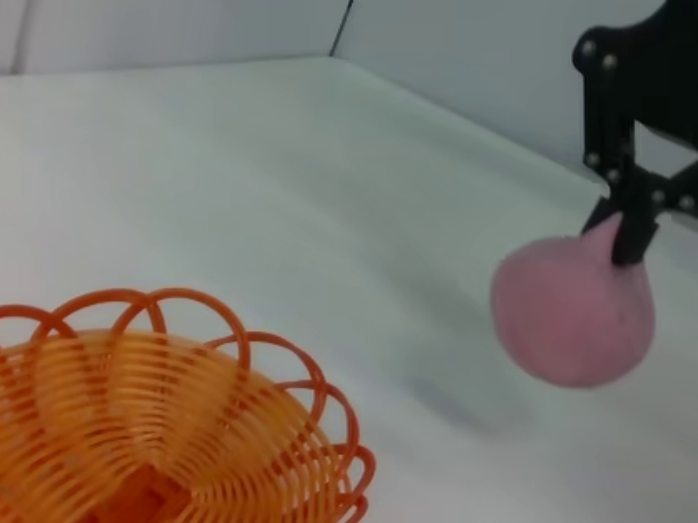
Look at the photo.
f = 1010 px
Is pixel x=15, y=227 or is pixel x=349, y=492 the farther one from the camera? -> pixel x=15, y=227
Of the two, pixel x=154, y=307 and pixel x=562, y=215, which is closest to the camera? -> pixel x=154, y=307
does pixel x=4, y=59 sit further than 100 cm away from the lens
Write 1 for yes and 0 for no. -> 0
